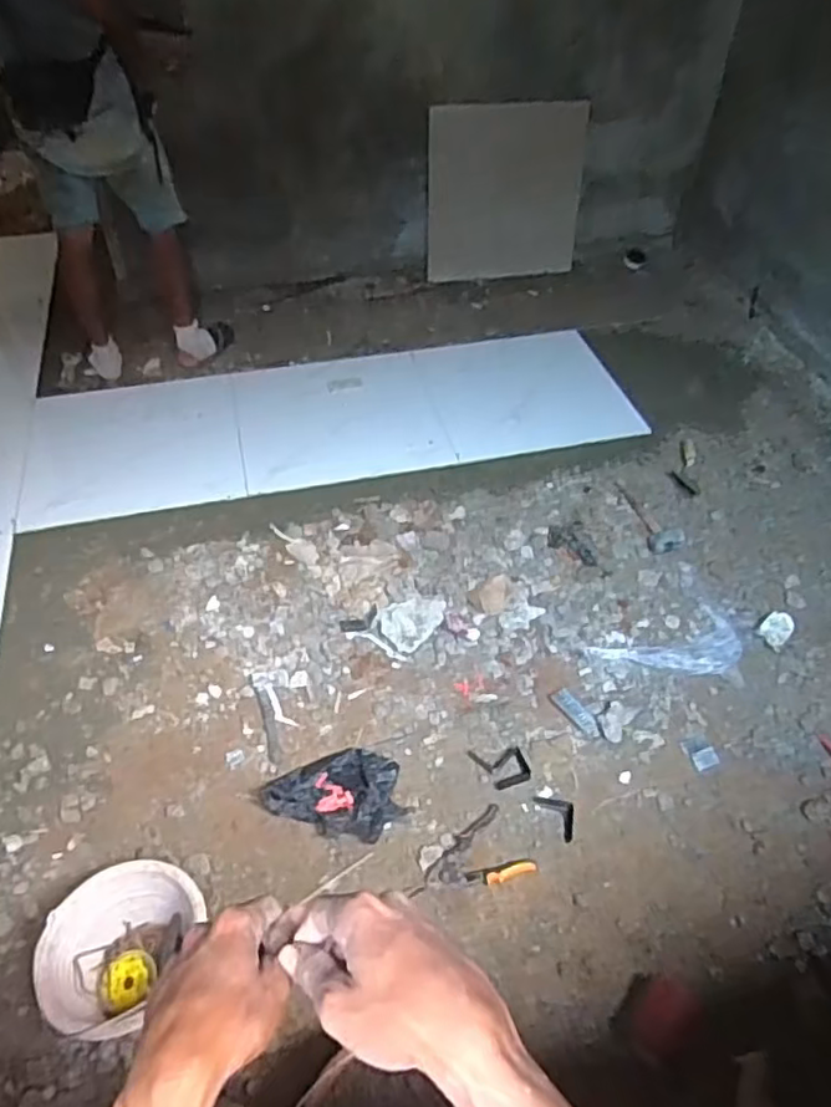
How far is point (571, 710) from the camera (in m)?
1.666
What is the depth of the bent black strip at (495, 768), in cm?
155.9
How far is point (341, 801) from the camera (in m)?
1.528
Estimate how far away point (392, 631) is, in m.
1.806
